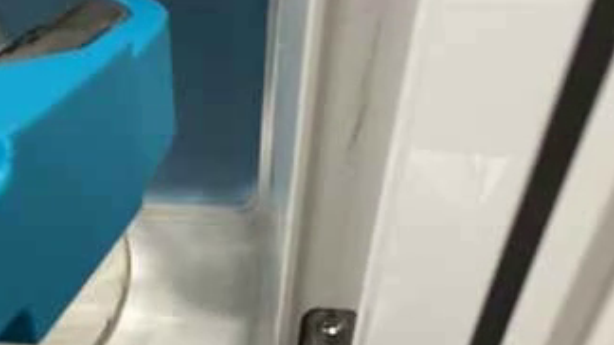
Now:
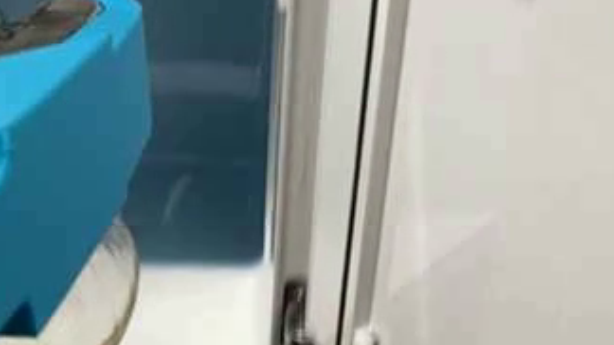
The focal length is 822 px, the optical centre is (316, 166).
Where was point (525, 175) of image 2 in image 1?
out of view
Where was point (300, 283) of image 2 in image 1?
[336, 319]
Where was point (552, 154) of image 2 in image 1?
out of view
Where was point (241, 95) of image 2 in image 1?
out of view
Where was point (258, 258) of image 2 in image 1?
[248, 183]
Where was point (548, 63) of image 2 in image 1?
out of view
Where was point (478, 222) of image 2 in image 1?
out of view
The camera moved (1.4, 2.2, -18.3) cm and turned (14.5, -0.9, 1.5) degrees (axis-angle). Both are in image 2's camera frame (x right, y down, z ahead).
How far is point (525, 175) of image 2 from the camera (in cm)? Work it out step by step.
Same point in image 1: out of view, so can't triangulate
Estimated depth ≈ 20.8 cm
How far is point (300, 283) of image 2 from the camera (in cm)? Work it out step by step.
Same point in image 1: (336, 319)
Lens distortion: small
With the camera's turn undone = (336, 319) rotated by (-14.5, 0.9, -1.5) degrees = (358, 549)
Disparity in y = 549 − 283 = 266 px
Pixels from centre = 549 − 166 = 383 px
Depth = (focal length × move down − pixels from centre × move ahead) / disparity = (822 × 2.2 − 383 × (-18.3)) / 266 = (1808.4 − (-7008.9)) / 266 = 8817.3 / 266 = 33.1 cm
